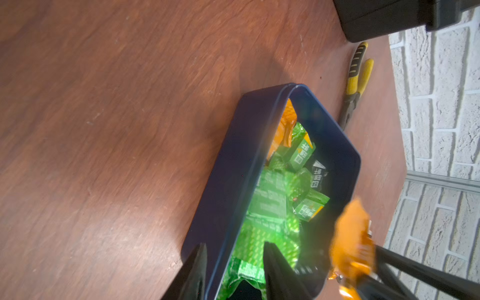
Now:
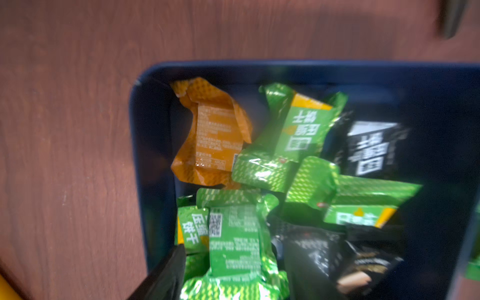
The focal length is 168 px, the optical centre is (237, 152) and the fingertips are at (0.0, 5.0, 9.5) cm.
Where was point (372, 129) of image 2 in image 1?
[319, 166]
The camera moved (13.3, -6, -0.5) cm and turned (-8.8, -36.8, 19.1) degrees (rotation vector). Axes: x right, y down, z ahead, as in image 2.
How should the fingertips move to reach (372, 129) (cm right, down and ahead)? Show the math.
Match in image 1: (319, 166)
Lens distortion: small
Without the rotation = (319, 166) rotated by (8.8, 36.8, -19.1) degrees = (560, 54)
Parallax in x = 560 - 372 = 188 px
Pixels from centre = 560 - 237 = 323 px
Depth = (focal length * move right - pixels from centre * move ahead) / parallax = (168 * 13.3 - 323 * (-0.5)) / 188 = (2234.4 - (-161.5)) / 188 = 2395.9 / 188 = 12.7 cm
Right of the camera = (x - centre x) * depth / focal length = (372 - 237) * 12.7 / 168 = 10.2 cm
Down from the camera = (y - centre y) * depth / focal length = (129 - 152) * 12.7 / 168 = -1.7 cm
Offset = (right, down, depth) - fingertips = (10.2, -1.7, 12.7) - (0.0, 5.0, 9.5) = (10.2, -6.7, 3.2) cm
Between the fingers? no
